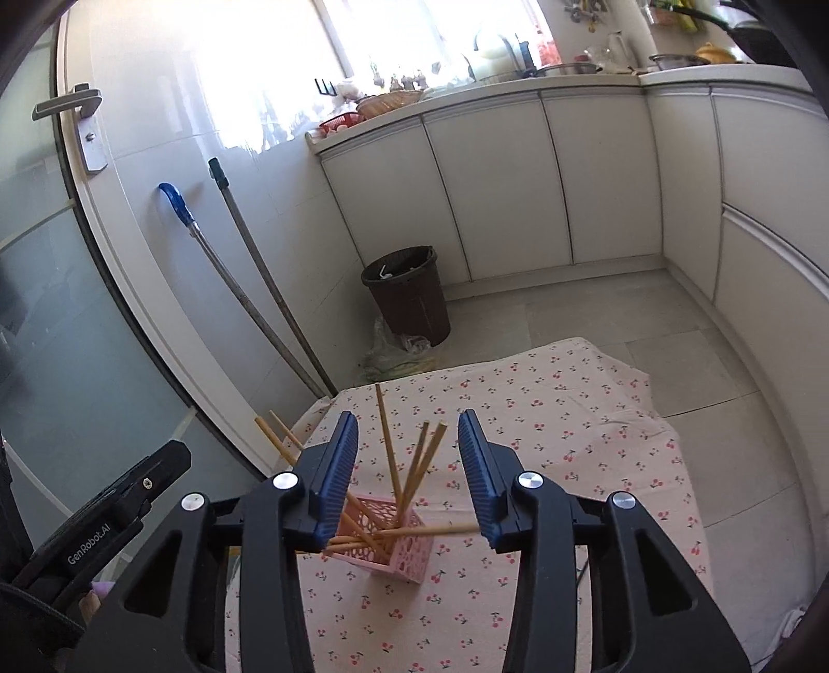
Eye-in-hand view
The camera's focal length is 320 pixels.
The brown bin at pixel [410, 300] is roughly 21.6 centimeters across.
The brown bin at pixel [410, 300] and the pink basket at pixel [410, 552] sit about 78.8 centimeters from each other.
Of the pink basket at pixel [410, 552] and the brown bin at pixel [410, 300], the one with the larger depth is the brown bin.
